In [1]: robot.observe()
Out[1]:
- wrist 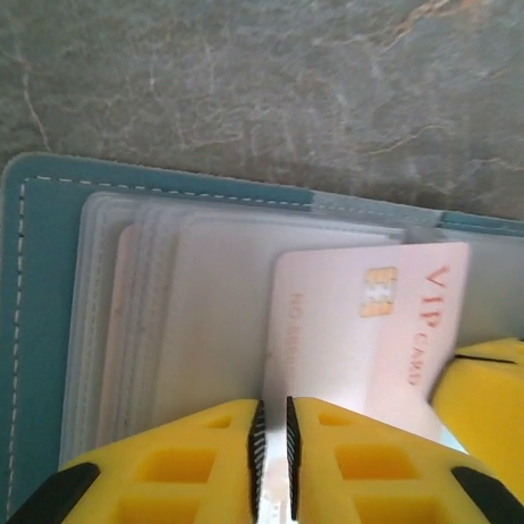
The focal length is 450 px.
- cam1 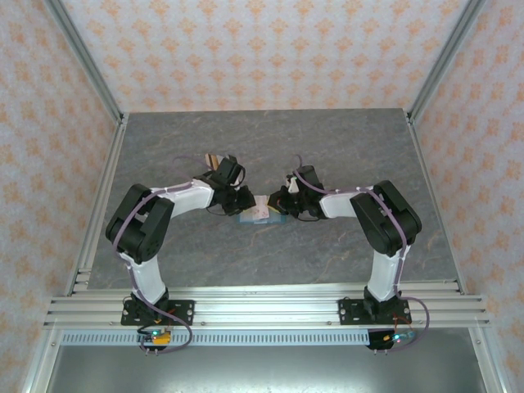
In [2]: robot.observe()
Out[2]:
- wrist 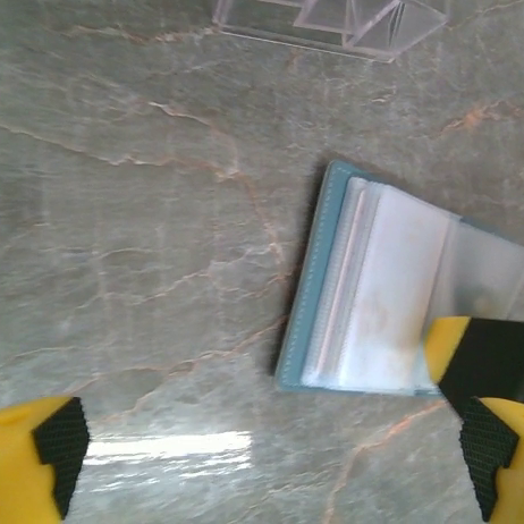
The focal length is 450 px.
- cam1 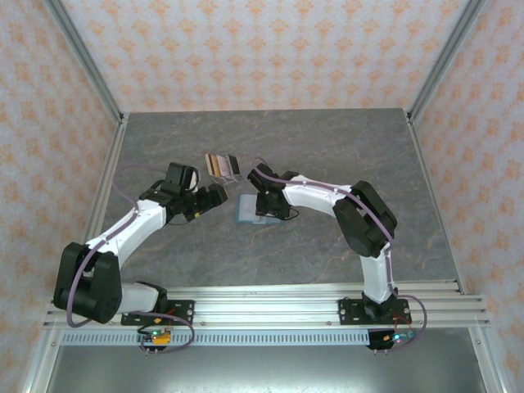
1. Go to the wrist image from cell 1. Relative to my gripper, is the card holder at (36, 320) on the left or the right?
left
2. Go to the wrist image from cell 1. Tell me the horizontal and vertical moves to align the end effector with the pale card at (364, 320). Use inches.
right by 0.8 in; up by 0.6 in
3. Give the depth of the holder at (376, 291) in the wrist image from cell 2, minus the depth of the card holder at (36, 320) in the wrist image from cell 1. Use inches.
5.4 in
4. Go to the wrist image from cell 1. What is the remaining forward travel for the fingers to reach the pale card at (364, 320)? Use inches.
approx. 0.5 in
